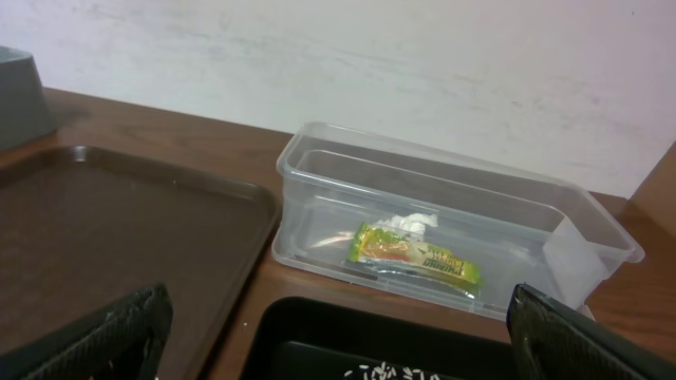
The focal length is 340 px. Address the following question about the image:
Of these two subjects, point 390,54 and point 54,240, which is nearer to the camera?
point 54,240

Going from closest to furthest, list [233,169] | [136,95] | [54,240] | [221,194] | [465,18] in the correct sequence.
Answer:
[54,240] < [221,194] < [233,169] < [465,18] < [136,95]

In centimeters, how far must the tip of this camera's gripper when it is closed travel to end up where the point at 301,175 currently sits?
19.8

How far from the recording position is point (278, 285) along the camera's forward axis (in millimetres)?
313

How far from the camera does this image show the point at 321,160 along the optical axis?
403mm

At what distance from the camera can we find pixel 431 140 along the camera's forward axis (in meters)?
0.605

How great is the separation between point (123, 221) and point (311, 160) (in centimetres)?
20.5

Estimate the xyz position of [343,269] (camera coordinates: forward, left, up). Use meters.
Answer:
(0.333, -0.009, -0.079)

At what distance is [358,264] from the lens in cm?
33.2

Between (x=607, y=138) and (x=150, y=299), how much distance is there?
28.06 inches

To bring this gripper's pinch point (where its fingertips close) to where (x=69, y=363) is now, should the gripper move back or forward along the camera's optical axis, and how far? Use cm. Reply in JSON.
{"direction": "back", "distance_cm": 3.3}

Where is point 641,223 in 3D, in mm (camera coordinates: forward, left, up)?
(553, -500, -57)

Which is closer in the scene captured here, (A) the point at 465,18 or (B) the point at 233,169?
(B) the point at 233,169

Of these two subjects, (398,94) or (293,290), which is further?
(398,94)

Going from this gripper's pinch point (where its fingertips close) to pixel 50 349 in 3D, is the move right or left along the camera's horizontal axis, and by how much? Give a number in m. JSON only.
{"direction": "left", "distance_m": 0.050}

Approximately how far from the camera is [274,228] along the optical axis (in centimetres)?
37.7

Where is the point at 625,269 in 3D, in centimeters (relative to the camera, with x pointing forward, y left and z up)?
(43.3, -37.1, -10.3)

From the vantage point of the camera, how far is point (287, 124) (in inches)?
24.10

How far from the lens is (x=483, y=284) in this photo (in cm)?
31.9

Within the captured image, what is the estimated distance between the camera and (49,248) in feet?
0.977

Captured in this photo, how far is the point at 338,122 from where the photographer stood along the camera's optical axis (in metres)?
0.602

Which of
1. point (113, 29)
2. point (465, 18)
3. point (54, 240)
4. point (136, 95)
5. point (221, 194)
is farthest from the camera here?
point (136, 95)

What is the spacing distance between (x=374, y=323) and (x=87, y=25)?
2.100 feet

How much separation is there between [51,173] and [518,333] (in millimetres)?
479

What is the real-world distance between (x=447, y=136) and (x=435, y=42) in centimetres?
15.8

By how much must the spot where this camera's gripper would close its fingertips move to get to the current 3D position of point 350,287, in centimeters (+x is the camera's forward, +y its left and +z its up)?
(23.2, -1.5, -6.0)

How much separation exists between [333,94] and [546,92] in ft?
1.129
